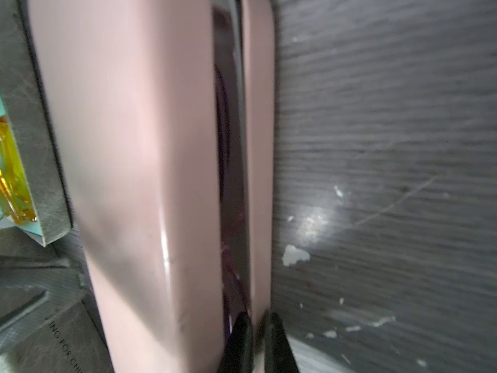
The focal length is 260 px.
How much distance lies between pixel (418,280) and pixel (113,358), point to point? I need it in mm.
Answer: 135 mm
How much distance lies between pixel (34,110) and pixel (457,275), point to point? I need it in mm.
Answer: 207 mm
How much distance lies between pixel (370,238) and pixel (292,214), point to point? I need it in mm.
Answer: 24 mm
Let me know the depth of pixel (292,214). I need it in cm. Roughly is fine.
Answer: 8 cm
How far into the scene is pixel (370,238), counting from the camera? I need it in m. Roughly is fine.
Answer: 0.07 m
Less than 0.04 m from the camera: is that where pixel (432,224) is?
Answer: No
